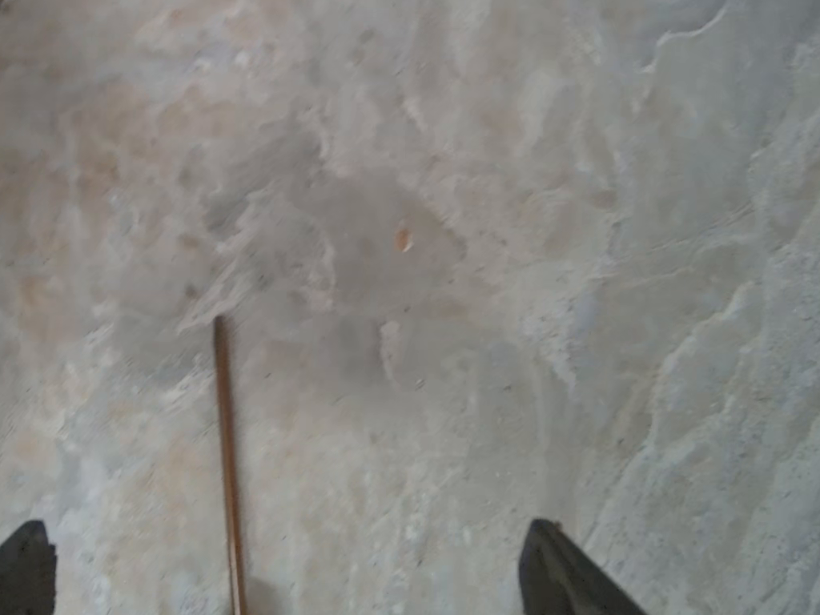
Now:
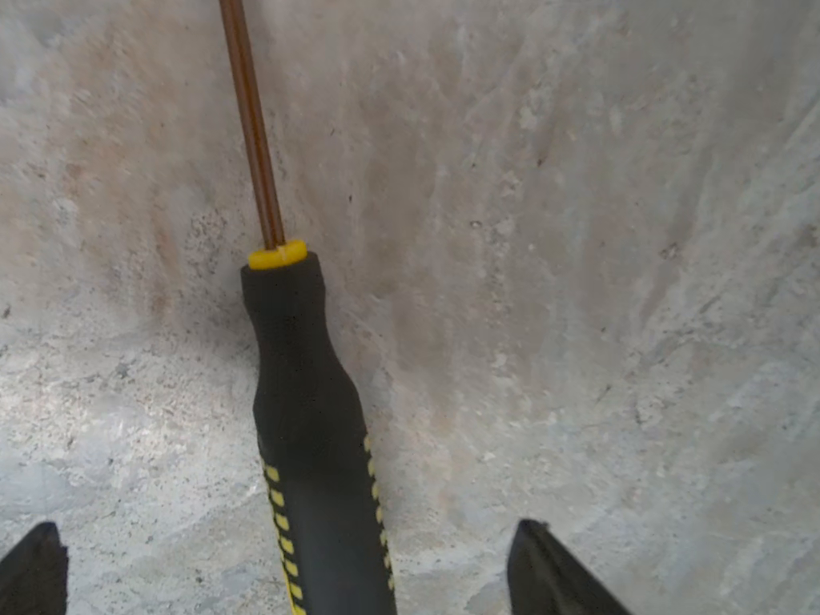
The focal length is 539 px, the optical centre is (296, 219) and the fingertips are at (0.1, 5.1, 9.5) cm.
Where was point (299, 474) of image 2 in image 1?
out of view
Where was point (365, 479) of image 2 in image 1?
out of view
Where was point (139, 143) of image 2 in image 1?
[158, 541]
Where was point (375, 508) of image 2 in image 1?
out of view
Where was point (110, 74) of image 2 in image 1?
[148, 494]
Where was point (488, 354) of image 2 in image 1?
out of view
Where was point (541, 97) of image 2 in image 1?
[418, 519]
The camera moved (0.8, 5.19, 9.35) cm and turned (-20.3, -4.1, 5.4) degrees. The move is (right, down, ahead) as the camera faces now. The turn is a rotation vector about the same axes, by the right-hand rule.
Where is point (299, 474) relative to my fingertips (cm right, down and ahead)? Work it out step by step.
Match in image 1: out of view, so can't triangulate
Depth by eye ≈ 11.4 cm
Right of the camera ≈ 0.1 cm
Down from the camera ≈ 5.0 cm
Offset = (right, down, depth) - fingertips = (0.1, 5.0, 11.4) - (0.1, 5.1, 9.5) = (0.0, -0.1, 1.9) cm
If I closed now, would that point be between the fingertips? no
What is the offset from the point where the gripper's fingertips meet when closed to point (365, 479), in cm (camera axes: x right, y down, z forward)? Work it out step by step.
Match in image 1: out of view, so can't triangulate
Depth by eye ≈ 11.8 cm
Right of the camera ≈ 1.5 cm
Down from the camera ≈ 5.3 cm
Offset = (right, down, depth) - fingertips = (1.5, 5.3, 11.8) - (0.1, 5.1, 9.5) = (1.4, 0.2, 2.3) cm
If I closed now, would that point be between the fingertips? no
